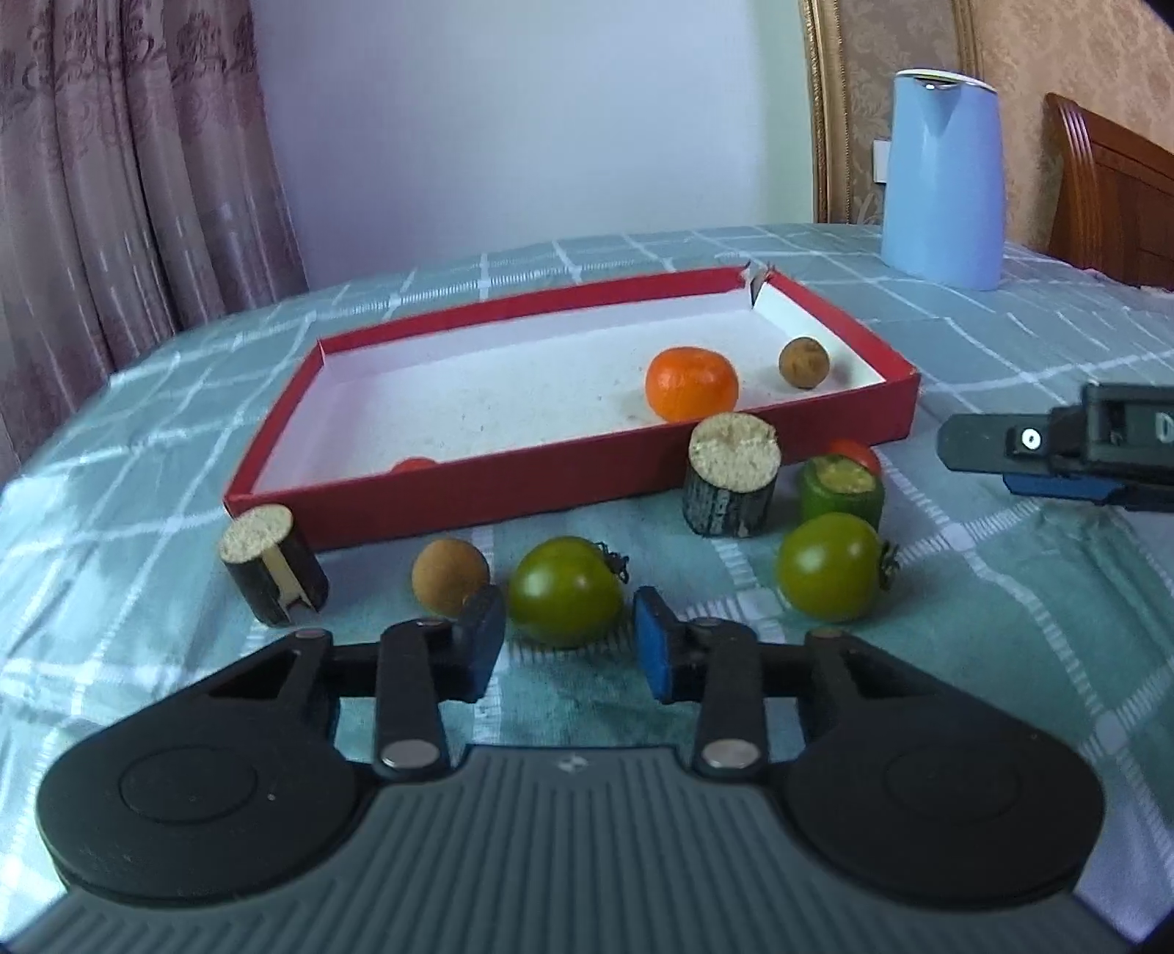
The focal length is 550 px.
- which farther the red tray or the small brown fruit seen at [450, 571]: red tray
- the green tomato seen at [564, 588] width (centimeters): 3.3
- camera range to the orange seen at [687, 382] (centimeters): 24.2
- measured depth of the green tomato seen at [564, 588] (centimeters): 14.9
